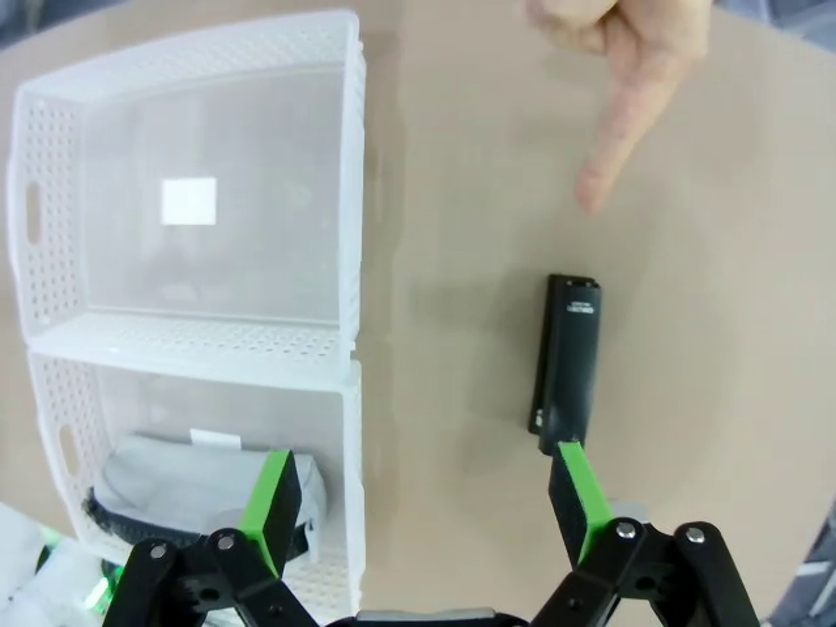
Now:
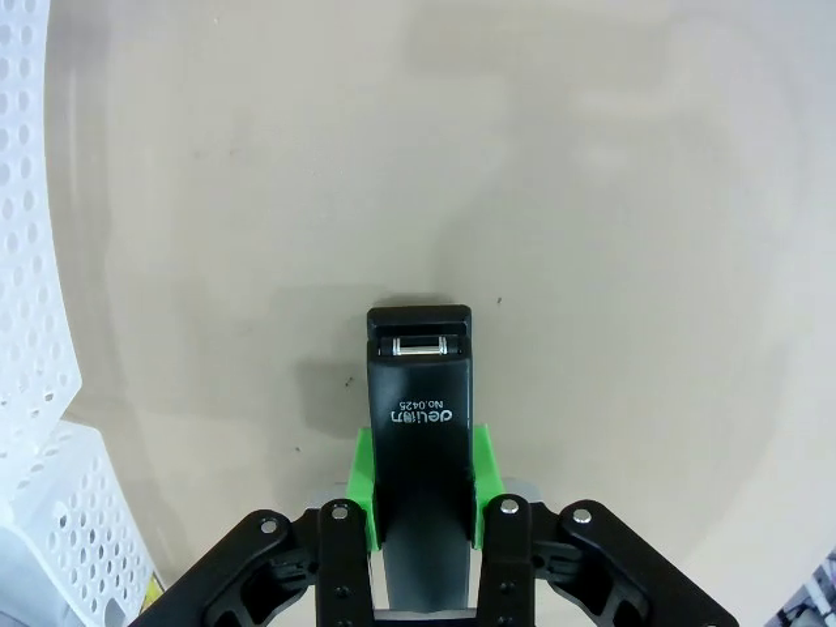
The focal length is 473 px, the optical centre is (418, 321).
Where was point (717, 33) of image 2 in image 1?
[687, 140]
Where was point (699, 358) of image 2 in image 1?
[699, 304]
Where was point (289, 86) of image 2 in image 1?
[504, 174]
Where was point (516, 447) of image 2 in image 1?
[609, 357]
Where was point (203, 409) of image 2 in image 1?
[440, 341]
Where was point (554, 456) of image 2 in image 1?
[629, 364]
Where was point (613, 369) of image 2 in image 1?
[654, 310]
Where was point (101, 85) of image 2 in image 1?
[401, 161]
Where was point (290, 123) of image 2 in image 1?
[505, 190]
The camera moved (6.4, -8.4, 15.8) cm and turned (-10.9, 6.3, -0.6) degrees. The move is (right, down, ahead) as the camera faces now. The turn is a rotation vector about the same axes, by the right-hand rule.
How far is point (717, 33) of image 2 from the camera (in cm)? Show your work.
Same point in image 1: (687, 140)
Lens distortion: too large to triangulate
Depth by eye ≈ 11.0 cm
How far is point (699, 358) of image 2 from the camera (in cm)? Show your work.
Same point in image 1: (699, 304)
Lens distortion: too large to triangulate
Depth by eye ≈ 16.0 cm
